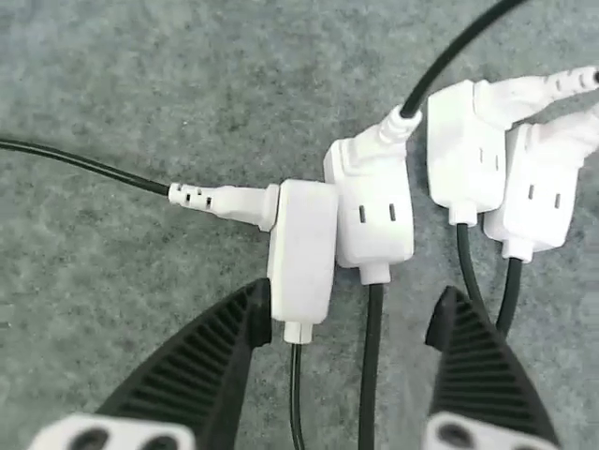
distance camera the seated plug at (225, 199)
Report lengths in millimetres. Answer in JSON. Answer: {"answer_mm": 158}
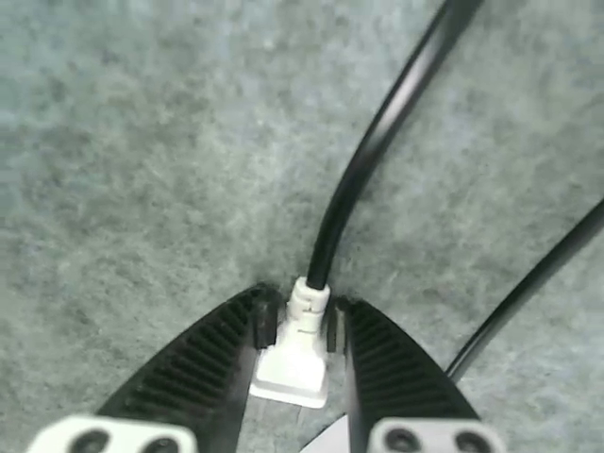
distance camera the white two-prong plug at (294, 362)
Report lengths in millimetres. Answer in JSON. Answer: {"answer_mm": 122}
